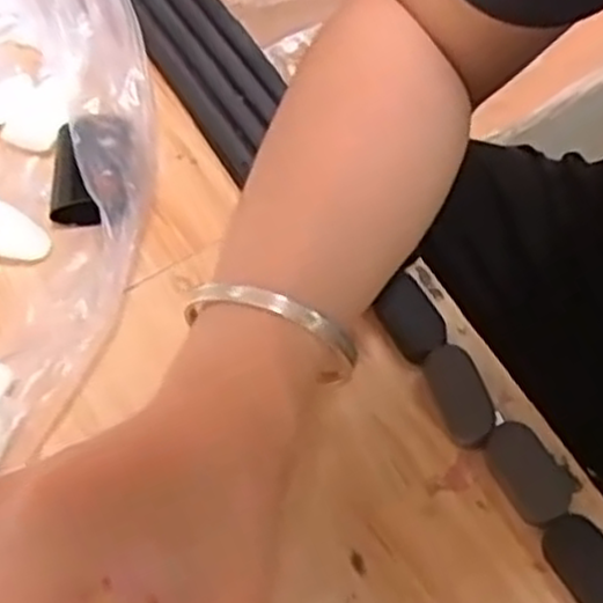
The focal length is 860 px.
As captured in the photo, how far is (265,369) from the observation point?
24.7 cm

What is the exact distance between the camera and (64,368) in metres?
0.337

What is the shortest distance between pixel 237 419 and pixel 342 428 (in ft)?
0.346

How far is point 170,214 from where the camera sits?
383mm

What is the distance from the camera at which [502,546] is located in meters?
0.312

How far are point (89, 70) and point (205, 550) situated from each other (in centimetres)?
24.9

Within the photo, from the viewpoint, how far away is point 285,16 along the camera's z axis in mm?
799

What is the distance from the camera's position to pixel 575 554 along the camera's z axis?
0.293 meters

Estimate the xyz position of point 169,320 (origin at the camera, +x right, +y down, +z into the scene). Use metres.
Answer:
(-0.054, 0.008, 0.360)

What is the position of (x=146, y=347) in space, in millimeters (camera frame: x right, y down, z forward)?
(-64, 19, 361)

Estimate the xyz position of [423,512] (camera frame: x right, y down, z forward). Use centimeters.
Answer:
(4.5, 7.8, 31.8)

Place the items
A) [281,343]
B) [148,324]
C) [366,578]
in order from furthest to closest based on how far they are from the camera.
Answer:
1. [148,324]
2. [366,578]
3. [281,343]

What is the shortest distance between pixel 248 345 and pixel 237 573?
0.067 meters

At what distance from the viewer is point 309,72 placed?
0.331 metres

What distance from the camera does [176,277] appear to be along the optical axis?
14.38 inches

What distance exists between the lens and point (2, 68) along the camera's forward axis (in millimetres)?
426

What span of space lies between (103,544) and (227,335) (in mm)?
78

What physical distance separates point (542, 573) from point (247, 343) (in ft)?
0.481

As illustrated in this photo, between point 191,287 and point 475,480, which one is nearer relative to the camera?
point 475,480

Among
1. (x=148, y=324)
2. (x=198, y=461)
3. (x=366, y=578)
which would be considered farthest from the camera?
(x=148, y=324)

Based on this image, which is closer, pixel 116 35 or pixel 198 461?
pixel 198 461

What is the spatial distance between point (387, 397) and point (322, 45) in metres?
0.141

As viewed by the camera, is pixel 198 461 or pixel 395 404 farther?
pixel 395 404
